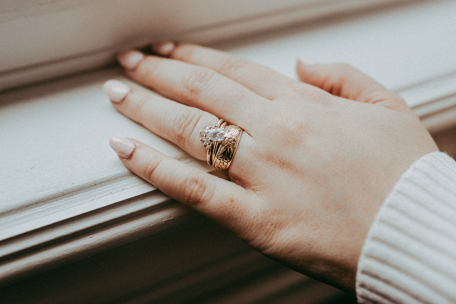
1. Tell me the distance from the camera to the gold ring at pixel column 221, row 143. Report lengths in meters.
0.127 m
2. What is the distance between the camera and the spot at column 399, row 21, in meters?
0.187 m
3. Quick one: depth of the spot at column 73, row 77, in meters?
0.156 m
